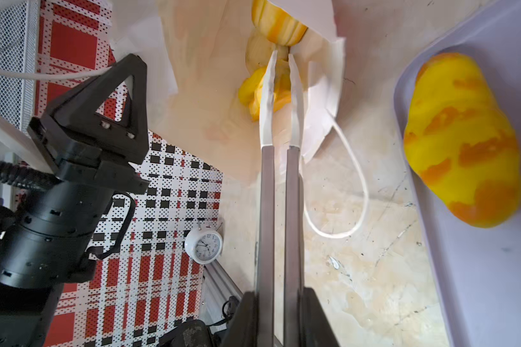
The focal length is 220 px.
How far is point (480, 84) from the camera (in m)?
0.143
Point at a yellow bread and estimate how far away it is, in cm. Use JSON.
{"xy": [252, 92], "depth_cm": 28.9}
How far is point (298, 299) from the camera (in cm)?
8.0
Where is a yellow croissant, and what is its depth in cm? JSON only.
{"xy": [462, 141], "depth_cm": 13.9}
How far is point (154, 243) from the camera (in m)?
0.581
